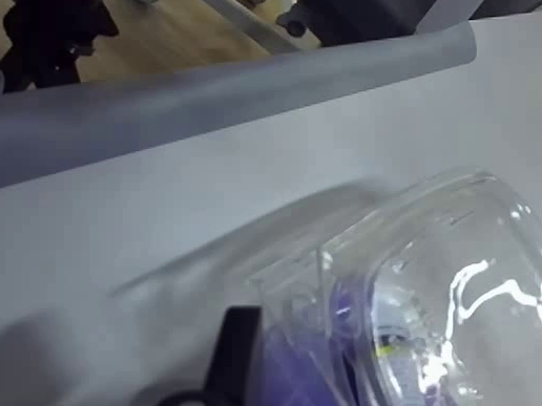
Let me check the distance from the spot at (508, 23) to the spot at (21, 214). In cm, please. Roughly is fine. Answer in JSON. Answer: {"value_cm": 59}
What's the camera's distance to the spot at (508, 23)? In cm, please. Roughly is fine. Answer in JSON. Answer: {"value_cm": 72}
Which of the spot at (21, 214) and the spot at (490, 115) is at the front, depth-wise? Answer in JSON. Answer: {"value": "spot at (21, 214)"}
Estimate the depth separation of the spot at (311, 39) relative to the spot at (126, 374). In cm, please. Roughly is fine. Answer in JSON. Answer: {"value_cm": 151}
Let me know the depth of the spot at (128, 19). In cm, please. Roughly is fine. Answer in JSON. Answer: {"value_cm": 162}
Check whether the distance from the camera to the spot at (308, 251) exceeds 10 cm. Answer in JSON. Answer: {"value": true}
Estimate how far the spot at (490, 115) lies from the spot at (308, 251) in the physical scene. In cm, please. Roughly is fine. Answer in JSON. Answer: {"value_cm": 29}
